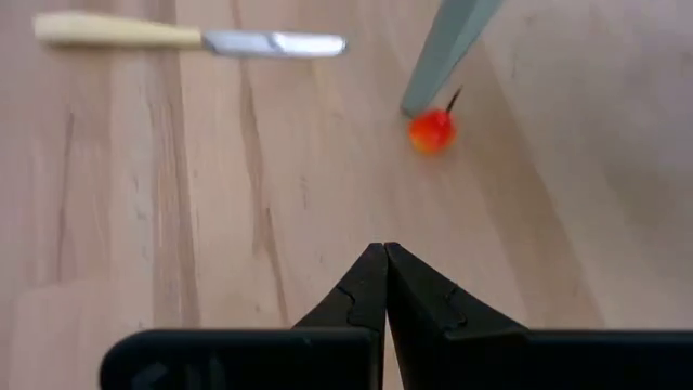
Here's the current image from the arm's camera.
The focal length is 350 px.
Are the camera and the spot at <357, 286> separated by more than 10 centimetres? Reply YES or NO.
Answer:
NO
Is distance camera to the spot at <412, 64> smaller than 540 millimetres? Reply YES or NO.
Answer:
YES
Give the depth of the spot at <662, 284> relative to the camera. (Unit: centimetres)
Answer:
22.4 centimetres
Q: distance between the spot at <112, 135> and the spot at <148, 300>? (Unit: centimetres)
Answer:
11.2 centimetres
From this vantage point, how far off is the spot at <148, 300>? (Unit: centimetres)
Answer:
19.5 centimetres
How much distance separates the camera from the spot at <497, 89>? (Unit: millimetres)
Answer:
269 millimetres
